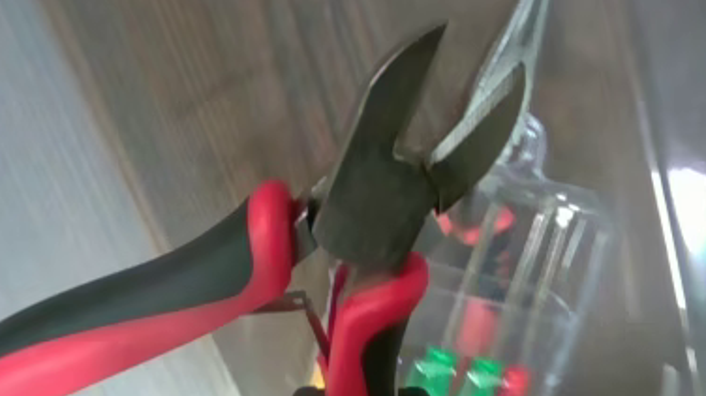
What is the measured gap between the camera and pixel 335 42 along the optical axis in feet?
0.61

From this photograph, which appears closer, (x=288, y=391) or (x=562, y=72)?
(x=562, y=72)

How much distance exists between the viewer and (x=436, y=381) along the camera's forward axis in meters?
0.22

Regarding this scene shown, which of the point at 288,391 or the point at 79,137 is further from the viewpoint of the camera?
the point at 288,391

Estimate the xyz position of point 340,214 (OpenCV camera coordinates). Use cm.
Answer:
(-0.2, 0.2, 8.5)

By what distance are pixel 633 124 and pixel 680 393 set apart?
0.10m

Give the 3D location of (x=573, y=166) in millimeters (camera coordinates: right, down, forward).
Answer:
(73, -11, 200)

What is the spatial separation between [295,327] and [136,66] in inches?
3.96

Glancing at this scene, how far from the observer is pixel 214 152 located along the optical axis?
19.4cm

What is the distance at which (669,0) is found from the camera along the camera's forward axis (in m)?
0.19

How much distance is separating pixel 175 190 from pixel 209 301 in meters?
0.12

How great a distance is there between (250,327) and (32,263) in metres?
0.07

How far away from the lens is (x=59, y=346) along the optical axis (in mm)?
89

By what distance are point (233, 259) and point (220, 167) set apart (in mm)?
115

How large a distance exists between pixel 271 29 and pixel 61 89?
0.222 ft

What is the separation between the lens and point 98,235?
0.658 ft

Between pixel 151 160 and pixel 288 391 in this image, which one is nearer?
pixel 151 160

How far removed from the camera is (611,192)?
20.3 centimetres

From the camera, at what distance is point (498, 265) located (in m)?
0.21

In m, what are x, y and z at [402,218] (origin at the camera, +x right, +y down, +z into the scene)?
(0.007, 0.003, 0.085)

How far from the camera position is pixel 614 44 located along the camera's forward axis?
0.622ft
